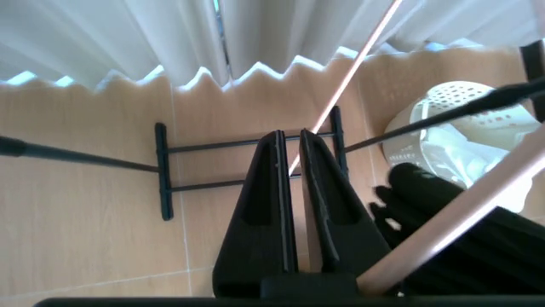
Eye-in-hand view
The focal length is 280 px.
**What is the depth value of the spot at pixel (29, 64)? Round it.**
39 inches.

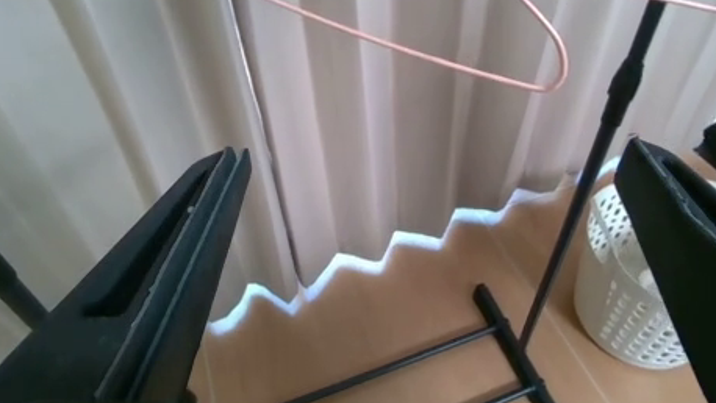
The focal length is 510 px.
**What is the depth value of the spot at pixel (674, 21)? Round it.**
46 inches.

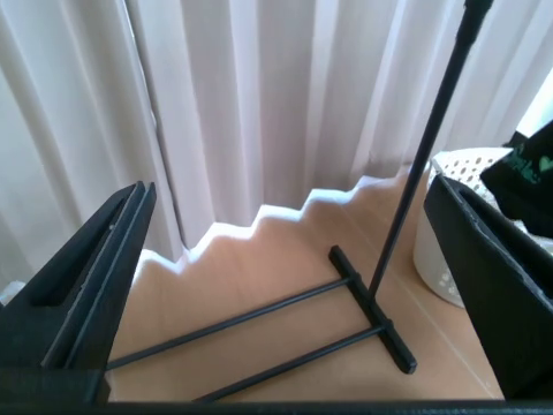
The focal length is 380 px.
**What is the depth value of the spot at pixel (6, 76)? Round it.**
26 inches.

